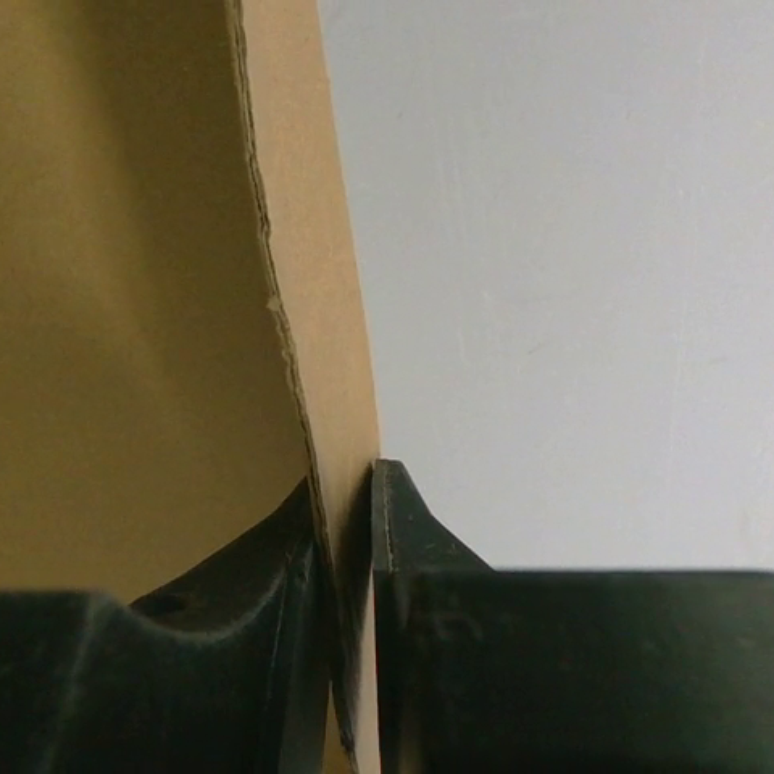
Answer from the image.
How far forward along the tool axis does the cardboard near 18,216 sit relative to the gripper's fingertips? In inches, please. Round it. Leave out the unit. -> 2
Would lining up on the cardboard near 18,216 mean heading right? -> No.
